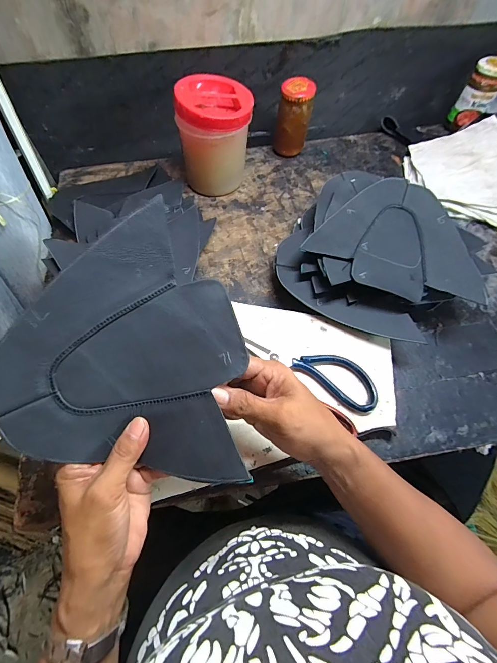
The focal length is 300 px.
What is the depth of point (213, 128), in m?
0.46
